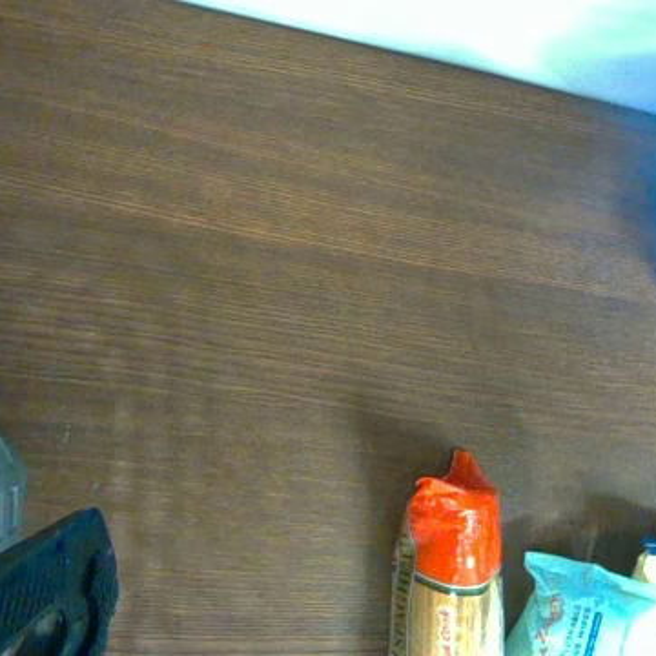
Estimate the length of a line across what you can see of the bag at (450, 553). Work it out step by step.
Real span ≈ 6.1 cm
Edge pixels: (396, 553), (500, 553)
Span in pixels = 500 − 396 = 104 px
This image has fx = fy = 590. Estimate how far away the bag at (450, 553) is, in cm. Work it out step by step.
Depth = focal length × real span ÷ span in pixels = 590 × 6.1 ÷ 104 = 34.6 cm
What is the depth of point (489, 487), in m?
0.39
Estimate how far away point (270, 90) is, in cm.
40.1
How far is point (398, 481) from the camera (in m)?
0.39
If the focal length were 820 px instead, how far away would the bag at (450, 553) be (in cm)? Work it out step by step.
Depth = focal length × real span ÷ span in pixels = 820 × 6.1 ÷ 104 = 48.1 cm
